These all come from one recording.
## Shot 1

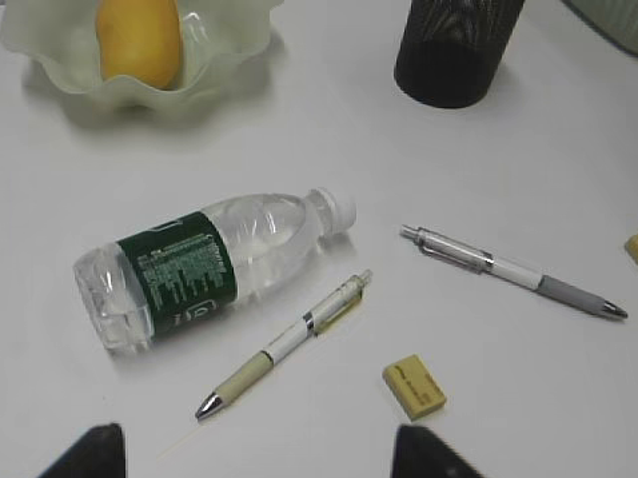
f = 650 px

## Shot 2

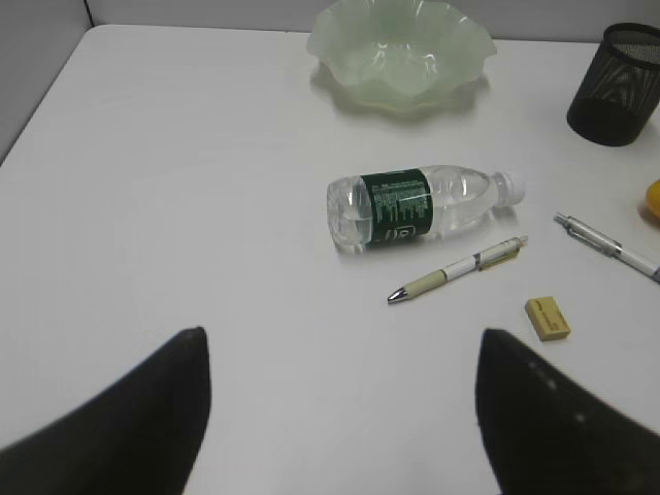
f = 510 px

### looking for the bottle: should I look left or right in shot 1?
Left.

